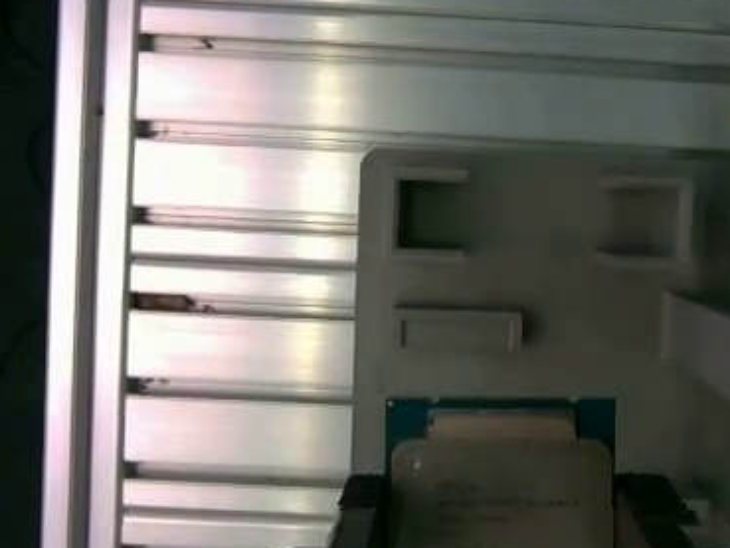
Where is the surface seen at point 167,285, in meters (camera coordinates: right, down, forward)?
(-0.090, 0.005, 0.376)

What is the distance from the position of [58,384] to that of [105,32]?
0.538 feet

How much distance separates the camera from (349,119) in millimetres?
359

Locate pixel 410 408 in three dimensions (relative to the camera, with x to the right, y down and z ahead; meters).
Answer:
(0.009, 0.026, 0.156)

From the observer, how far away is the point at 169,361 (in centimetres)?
38.0

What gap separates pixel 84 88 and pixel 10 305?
3.196ft

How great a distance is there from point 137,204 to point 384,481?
0.823 ft

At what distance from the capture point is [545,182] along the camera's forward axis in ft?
1.143

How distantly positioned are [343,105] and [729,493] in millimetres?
255

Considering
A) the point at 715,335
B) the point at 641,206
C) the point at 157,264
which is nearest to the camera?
the point at 715,335

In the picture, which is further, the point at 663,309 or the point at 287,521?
the point at 287,521

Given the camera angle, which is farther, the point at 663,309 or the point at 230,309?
the point at 230,309

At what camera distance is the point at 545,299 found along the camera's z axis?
35.5 cm

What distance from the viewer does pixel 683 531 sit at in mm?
127

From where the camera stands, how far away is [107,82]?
0.366 m

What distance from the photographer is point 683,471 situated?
35.9 cm

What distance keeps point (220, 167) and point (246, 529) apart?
0.170 m

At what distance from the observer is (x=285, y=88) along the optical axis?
0.360 m

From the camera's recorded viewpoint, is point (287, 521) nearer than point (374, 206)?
No

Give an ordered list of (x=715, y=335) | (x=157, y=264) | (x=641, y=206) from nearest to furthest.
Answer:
1. (x=715, y=335)
2. (x=641, y=206)
3. (x=157, y=264)

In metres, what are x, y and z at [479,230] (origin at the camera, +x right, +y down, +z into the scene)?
(0.052, -0.020, 0.354)

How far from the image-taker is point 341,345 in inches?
14.59

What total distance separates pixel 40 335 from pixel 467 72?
3.465 ft
